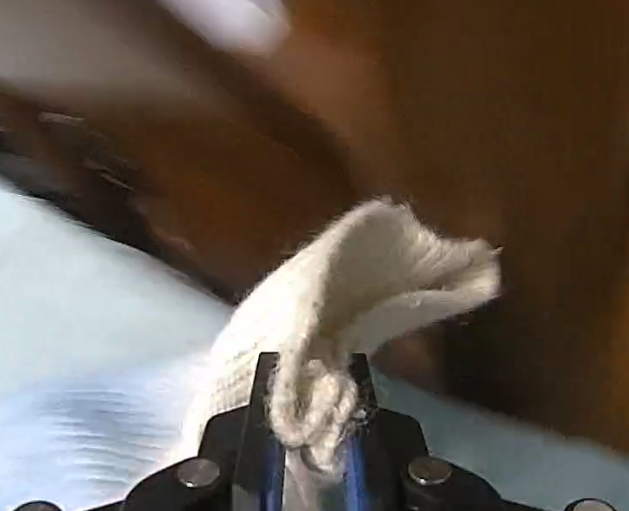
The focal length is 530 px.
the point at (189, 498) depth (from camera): 7.4 cm
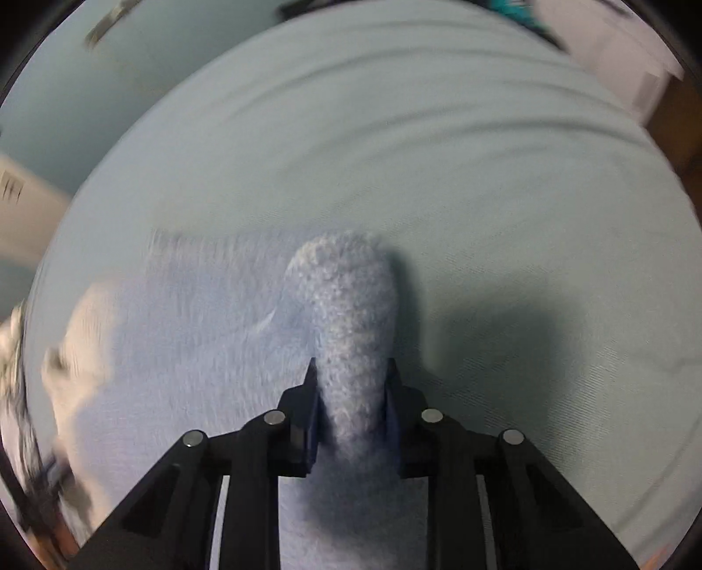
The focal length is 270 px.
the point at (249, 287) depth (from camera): 14.6 cm
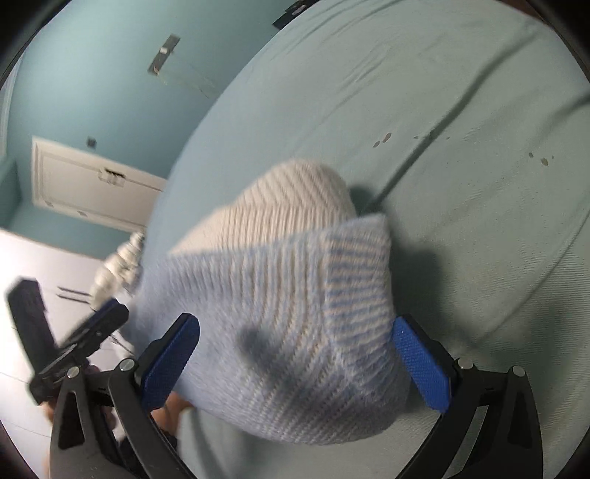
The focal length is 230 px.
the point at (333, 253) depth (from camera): 10.0 cm
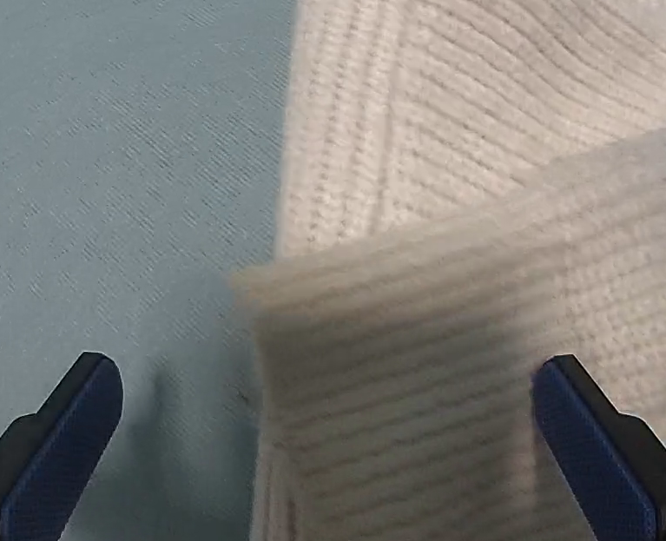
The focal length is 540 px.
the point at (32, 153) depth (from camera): 16.6 cm
